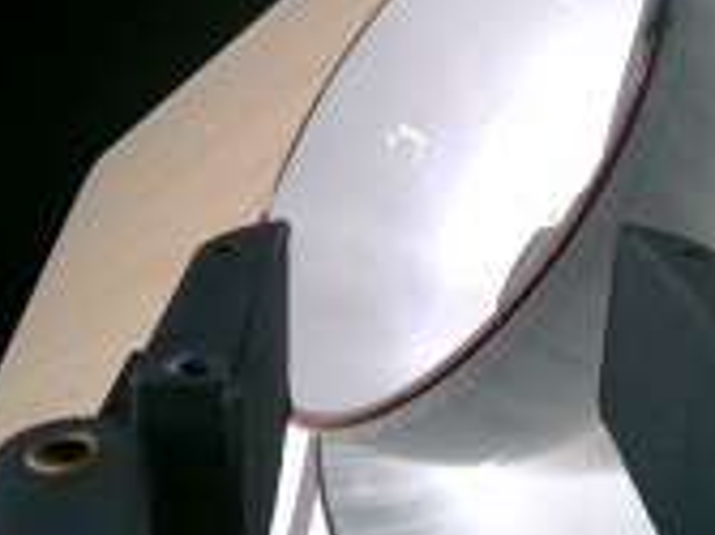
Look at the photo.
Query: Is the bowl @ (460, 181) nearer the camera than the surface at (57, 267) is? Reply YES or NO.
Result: YES
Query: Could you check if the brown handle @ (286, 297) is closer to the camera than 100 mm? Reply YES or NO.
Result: I don't see any brown handle in this image.
